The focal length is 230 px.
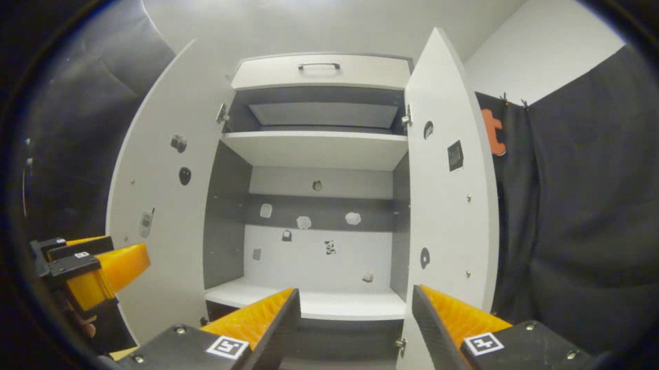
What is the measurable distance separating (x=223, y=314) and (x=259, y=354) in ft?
1.927

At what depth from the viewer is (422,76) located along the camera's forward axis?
0.383 metres

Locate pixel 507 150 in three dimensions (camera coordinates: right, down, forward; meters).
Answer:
(0.822, -0.201, 0.790)

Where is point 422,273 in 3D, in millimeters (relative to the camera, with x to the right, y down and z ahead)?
(159, 175, 333)

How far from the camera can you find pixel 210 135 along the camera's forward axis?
18.67 inches

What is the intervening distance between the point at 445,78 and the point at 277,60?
504mm

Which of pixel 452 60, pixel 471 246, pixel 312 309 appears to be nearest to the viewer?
pixel 471 246

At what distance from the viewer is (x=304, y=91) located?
1.897ft

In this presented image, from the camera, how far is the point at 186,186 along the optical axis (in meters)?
0.397

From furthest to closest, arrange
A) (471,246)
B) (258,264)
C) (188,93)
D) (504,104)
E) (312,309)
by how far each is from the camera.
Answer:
1. (504,104)
2. (258,264)
3. (312,309)
4. (188,93)
5. (471,246)

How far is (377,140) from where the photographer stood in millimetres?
536

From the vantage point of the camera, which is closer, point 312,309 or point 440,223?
point 440,223

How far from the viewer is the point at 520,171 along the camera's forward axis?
75.7cm

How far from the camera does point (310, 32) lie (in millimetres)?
1468

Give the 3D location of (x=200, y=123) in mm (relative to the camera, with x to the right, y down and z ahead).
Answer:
(-292, -159, 422)

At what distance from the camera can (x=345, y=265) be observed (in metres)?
0.684

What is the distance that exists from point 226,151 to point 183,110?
9.54 inches

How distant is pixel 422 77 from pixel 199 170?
53.1cm

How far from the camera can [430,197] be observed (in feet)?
1.116

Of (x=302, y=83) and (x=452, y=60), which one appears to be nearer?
(x=452, y=60)

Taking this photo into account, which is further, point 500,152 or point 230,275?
point 500,152

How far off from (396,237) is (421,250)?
0.279 metres

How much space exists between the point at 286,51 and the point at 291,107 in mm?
1523
